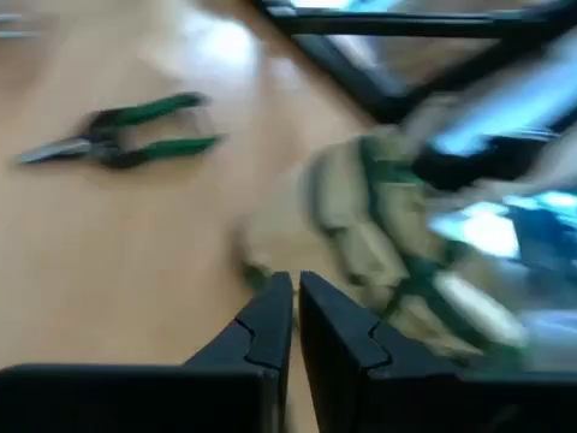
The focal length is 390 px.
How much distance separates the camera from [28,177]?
0.741 feet

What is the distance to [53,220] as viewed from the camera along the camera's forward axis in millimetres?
229

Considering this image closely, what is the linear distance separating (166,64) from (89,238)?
0.185 metres

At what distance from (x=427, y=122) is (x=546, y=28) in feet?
0.555

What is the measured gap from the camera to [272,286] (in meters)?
0.093

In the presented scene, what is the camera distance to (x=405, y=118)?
24.54 inches

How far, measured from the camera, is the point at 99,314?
0.231 m

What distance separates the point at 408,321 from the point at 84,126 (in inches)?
10.31

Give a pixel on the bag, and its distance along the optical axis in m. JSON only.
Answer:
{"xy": [385, 241], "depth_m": 0.277}

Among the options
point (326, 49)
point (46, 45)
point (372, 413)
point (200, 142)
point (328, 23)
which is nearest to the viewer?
point (372, 413)

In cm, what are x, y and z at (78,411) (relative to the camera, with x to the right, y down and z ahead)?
(-2.0, 1.8, 3.5)

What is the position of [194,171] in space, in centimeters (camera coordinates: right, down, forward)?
(-8.1, -3.8, 32.8)

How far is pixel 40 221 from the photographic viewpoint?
0.223 m

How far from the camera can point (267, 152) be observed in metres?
0.412

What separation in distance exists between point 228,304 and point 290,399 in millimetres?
96

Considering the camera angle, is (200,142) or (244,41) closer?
(200,142)

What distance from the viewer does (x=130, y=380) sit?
3.4 cm

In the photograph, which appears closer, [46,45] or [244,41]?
[46,45]
